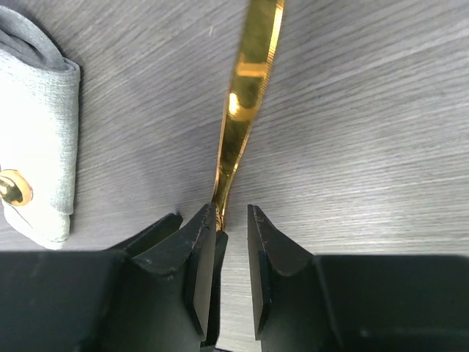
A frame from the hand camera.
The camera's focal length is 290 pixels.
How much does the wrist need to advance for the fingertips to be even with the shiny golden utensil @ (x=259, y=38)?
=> 56 mm
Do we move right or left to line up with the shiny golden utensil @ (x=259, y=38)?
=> right
